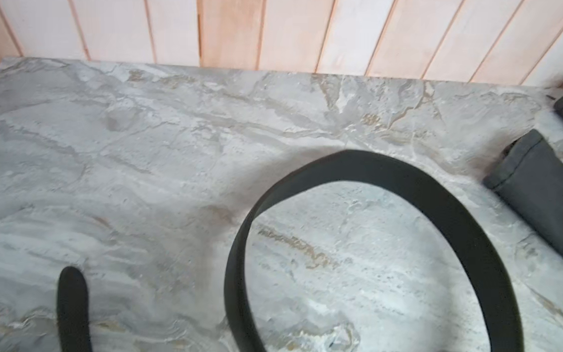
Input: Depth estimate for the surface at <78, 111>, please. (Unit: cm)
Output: About 31.9 cm.
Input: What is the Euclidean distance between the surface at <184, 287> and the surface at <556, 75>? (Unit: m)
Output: Around 0.518 m.
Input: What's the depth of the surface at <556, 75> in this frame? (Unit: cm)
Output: Estimated at 46.2 cm.
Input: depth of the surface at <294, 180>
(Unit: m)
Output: Approximately 0.288 m.
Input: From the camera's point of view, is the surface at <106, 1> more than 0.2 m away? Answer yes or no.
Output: yes
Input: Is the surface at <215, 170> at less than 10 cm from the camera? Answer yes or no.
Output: no
